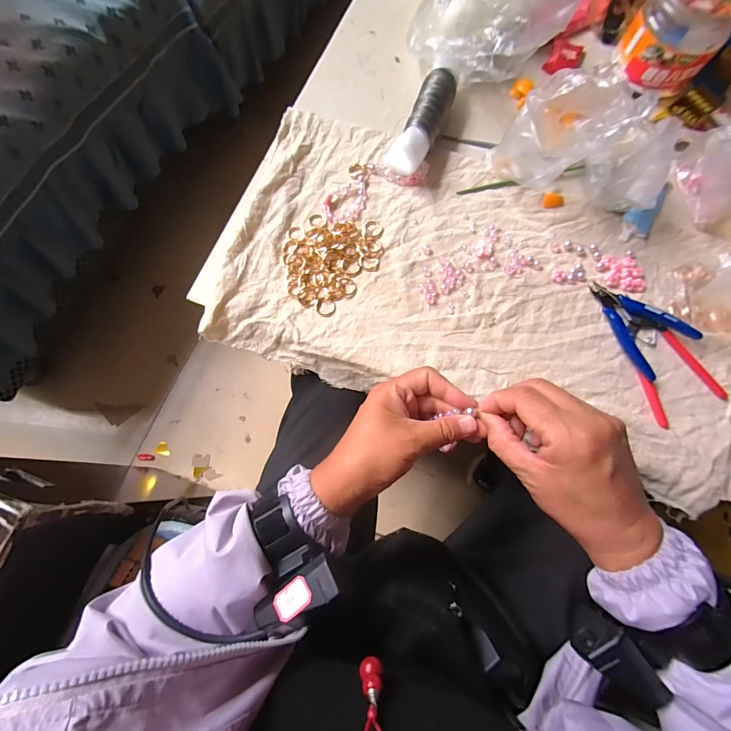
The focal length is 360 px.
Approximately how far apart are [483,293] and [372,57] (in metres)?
0.384

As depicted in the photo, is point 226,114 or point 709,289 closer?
point 709,289

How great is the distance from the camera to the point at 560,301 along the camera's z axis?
0.426m

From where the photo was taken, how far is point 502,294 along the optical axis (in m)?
0.426

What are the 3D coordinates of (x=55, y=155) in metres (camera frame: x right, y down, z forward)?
(-0.559, -0.379, 0.659)

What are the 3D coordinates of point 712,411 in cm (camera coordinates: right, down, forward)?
(38.1, 5.0, 40.1)

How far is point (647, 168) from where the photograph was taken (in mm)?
410

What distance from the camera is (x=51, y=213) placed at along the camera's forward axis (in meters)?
0.697

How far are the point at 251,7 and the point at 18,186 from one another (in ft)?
2.334

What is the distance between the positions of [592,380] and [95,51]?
3.240 feet

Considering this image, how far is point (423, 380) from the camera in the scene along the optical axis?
1.006 feet

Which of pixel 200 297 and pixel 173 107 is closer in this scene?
pixel 200 297

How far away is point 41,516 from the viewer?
0.383 m

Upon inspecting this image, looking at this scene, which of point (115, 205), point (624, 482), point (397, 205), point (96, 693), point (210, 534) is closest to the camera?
point (96, 693)

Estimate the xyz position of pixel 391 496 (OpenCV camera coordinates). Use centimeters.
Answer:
(6.1, 30.5, 85.2)

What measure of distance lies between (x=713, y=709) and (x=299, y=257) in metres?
0.491

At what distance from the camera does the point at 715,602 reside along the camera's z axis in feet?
0.747

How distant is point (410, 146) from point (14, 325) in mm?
815

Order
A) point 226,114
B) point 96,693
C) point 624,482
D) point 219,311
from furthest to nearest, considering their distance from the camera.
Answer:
1. point 226,114
2. point 219,311
3. point 624,482
4. point 96,693

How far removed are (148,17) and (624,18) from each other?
0.844m

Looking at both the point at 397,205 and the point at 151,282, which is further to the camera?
the point at 151,282

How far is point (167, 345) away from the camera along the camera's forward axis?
0.936m

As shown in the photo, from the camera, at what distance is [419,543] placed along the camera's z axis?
40.4 centimetres
